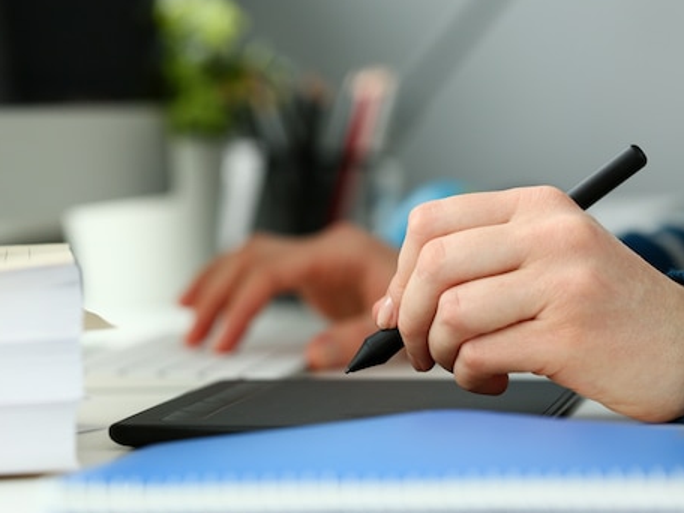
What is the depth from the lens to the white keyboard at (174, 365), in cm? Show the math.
Edge pixels: (83, 336), (316, 332)
Actual size across the line of sight ≈ 14.0 cm
Size in the image = √((316 − 83)² + (336 − 332)²) = 233 px
Focal length ≈ 2130 px
Depth = focal length × actual size ÷ size in the image = 2130 × 14.0 ÷ 233 = 128.0 cm
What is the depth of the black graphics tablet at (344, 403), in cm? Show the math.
Edge pixels: (110, 430), (581, 397)
Actual size across the line of sight ≈ 21.8 cm
Size in the image = √((581 − 110)² + (430 − 397)²) = 472 px
Depth = focal length × actual size ÷ size in the image = 2130 × 21.8 ÷ 472 = 98.4 cm
